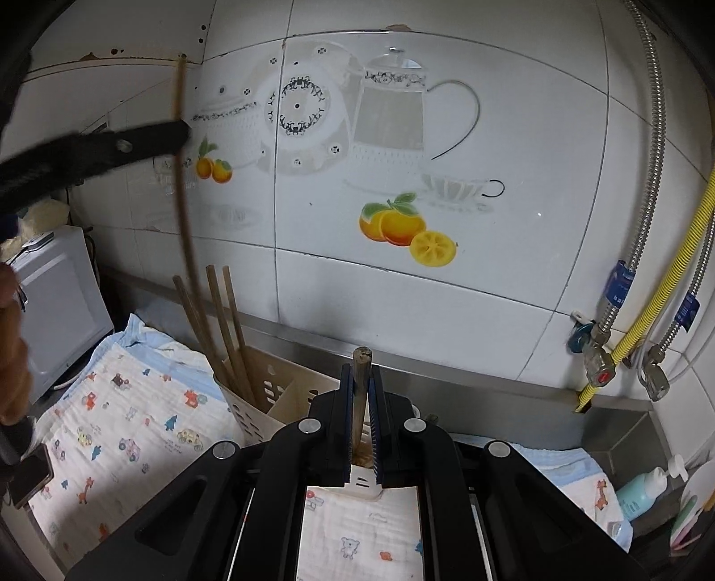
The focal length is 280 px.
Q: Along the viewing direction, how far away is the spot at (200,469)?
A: Close to 54 millimeters.
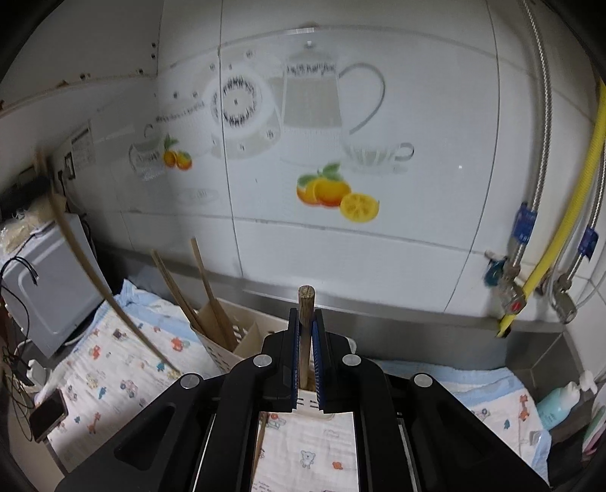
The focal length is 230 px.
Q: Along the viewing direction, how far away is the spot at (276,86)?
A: Close to 213 millimeters.
